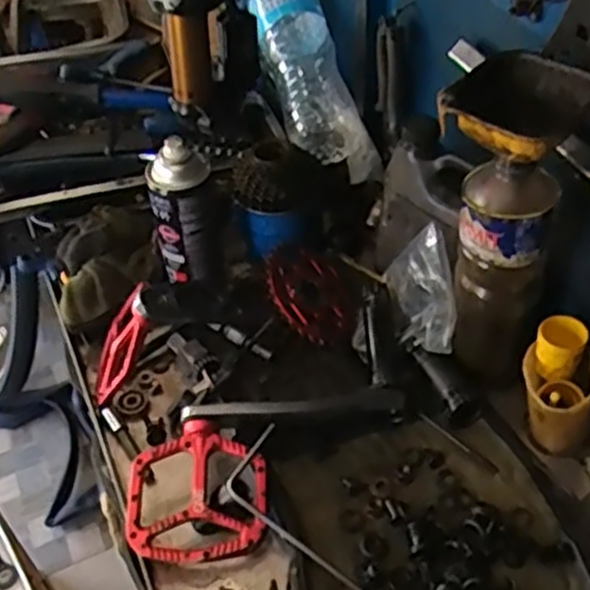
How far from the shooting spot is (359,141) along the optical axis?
87.5 centimetres

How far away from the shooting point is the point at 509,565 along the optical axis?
1.966ft

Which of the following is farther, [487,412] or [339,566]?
[487,412]

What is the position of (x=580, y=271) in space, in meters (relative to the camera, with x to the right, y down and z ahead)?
(0.247, -0.020, 0.634)

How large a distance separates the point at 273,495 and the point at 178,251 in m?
0.274

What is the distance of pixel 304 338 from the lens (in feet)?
2.423

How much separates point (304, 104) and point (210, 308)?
30.1 cm

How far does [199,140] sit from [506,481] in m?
0.485

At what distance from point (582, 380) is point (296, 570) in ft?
0.954

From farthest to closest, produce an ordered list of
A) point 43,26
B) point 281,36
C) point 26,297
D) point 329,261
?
point 26,297 > point 43,26 > point 281,36 > point 329,261

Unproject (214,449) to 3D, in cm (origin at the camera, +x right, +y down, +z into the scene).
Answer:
(-6.9, 13.3, 64.2)

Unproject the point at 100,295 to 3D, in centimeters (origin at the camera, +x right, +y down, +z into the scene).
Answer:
(-20.0, 0.0, 77.4)

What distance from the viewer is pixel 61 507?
1567 mm

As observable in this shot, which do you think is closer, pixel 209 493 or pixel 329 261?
pixel 209 493

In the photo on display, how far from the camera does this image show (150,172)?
28.64 inches

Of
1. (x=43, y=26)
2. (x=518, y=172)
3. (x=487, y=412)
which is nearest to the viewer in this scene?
(x=518, y=172)

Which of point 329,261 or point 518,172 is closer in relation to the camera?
point 518,172

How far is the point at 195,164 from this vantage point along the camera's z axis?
2.390ft

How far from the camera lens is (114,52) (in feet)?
3.308

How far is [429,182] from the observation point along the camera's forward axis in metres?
0.690

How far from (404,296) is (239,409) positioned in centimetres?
20.7

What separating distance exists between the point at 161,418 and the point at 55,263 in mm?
223

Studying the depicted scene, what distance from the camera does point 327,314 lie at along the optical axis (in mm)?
773
